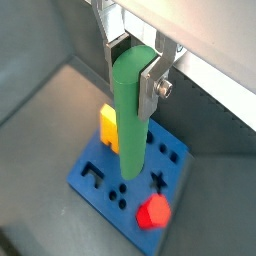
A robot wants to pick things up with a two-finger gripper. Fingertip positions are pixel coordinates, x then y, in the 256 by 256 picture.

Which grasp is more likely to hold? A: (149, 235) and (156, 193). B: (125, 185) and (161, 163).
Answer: A

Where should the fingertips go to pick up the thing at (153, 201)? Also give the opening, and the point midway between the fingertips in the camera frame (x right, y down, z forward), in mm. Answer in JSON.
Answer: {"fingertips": [[146, 191], [160, 235]], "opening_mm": 61, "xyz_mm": [53, 118, 288]}

